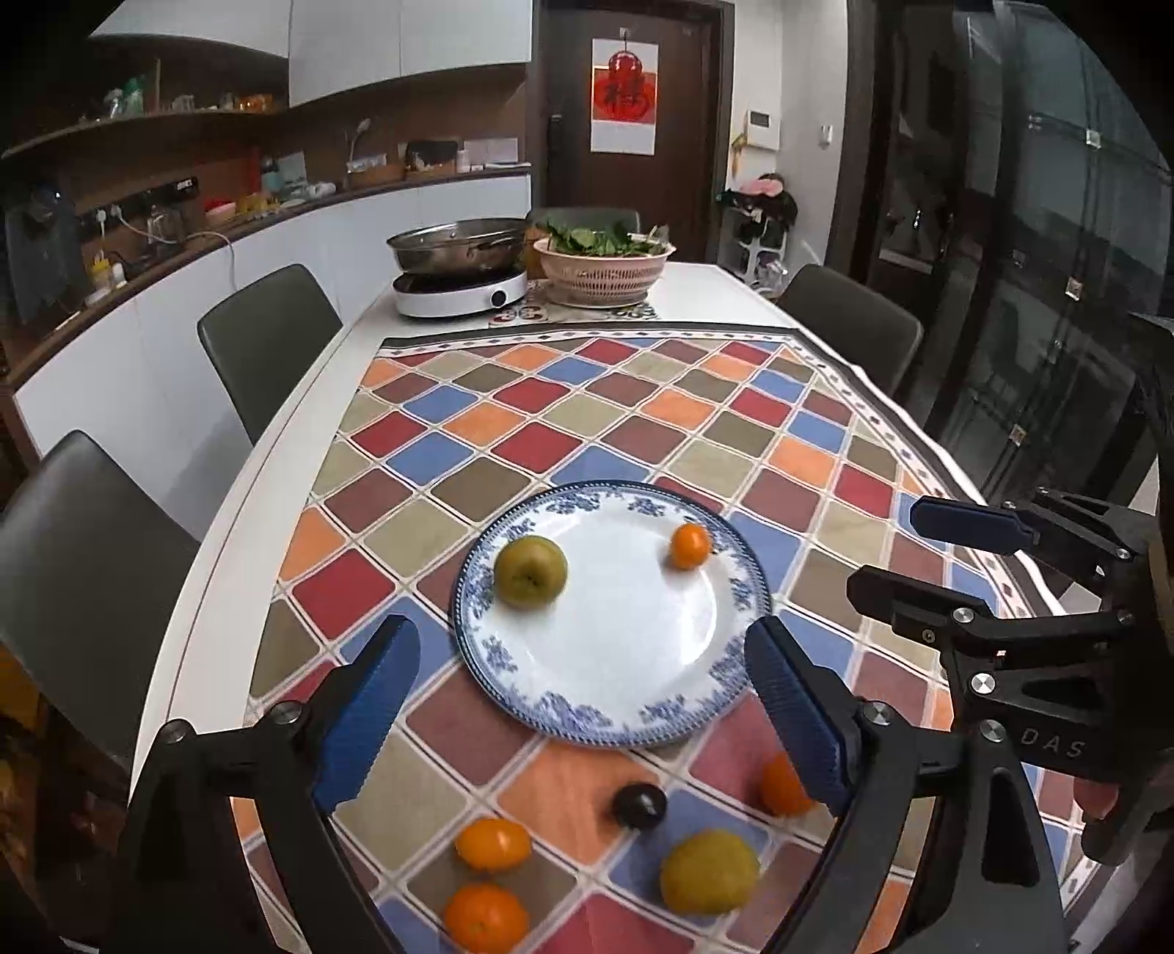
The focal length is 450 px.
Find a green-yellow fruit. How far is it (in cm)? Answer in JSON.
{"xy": [530, 571], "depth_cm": 28.0}
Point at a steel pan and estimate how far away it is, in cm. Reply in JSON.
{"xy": [460, 253], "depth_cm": 62.8}
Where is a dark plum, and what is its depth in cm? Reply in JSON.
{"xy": [640, 806], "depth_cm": 18.7}
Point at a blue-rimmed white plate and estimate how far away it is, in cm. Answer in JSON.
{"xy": [624, 624], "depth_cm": 29.2}
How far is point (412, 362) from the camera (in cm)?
58.7
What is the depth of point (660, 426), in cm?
47.1
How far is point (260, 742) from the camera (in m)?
0.060
